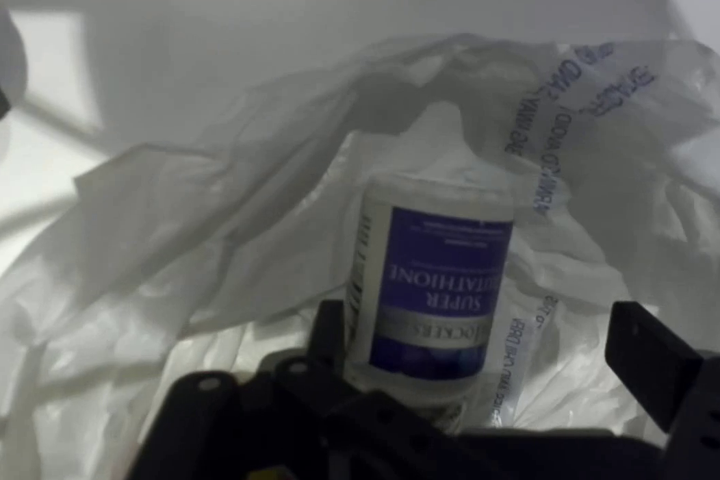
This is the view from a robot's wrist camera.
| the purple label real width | 3.6 centimeters |
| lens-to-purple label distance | 14.0 centimeters |
